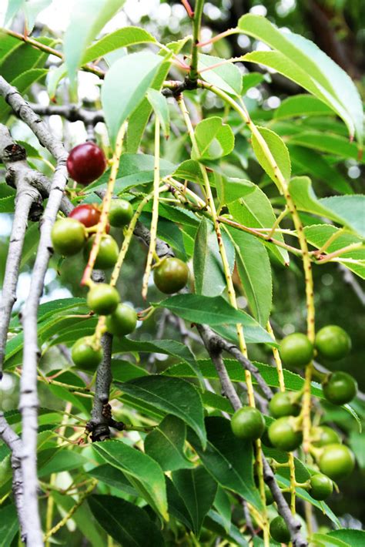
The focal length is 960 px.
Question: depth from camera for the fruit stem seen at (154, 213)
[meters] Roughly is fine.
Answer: Around 0.25 meters.

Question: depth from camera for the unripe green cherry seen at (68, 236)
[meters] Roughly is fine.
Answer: Around 0.23 meters.

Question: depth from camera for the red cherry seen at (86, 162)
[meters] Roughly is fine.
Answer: Around 0.25 meters.

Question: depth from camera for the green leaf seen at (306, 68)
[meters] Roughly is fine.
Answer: Around 0.24 meters.

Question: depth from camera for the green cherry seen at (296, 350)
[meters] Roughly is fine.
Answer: Around 0.22 meters.

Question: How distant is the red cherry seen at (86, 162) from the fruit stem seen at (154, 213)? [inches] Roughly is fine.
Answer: That's roughly 1 inch.

